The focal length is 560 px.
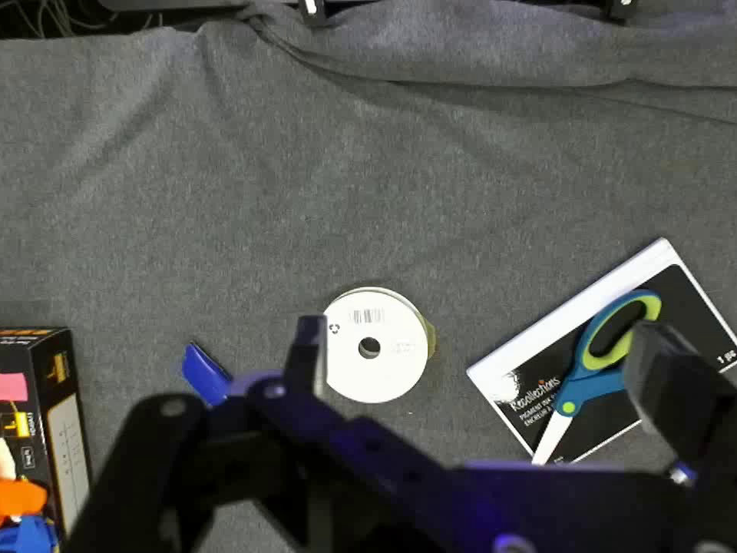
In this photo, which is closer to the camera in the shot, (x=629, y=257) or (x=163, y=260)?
(x=629, y=257)

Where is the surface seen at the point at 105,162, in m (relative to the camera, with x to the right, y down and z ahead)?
(-0.228, -0.099, 0.494)

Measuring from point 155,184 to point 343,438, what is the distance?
45.2 centimetres

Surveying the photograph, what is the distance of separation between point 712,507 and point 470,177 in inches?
15.92

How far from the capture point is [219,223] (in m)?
0.494

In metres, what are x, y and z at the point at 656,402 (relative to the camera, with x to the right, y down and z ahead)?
(0.075, 0.033, 0.144)

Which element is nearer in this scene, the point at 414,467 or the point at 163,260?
the point at 414,467

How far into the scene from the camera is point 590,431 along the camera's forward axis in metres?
0.475

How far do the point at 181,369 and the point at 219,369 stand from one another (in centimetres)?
3.9

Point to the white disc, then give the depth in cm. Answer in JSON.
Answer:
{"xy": [386, 368], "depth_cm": 48.6}

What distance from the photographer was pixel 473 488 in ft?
0.267

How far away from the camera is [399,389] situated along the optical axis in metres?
0.488

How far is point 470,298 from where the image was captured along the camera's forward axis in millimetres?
485

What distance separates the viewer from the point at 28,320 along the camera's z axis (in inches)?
21.06

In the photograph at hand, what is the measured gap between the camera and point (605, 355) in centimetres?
44.7

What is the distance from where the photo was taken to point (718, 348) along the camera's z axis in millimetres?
457

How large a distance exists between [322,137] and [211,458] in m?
0.389
